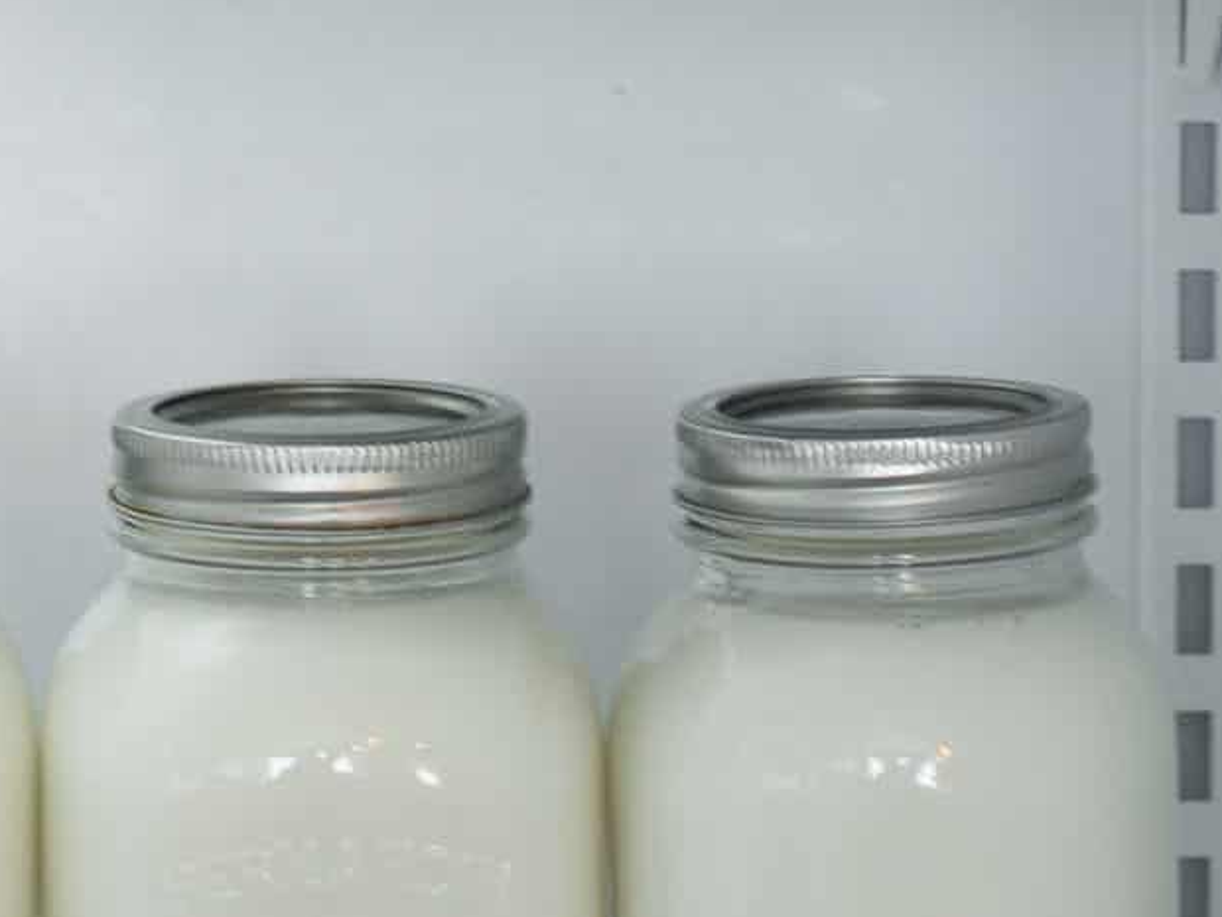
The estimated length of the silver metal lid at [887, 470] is 0.08 m.
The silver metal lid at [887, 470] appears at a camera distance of 1.30 m.
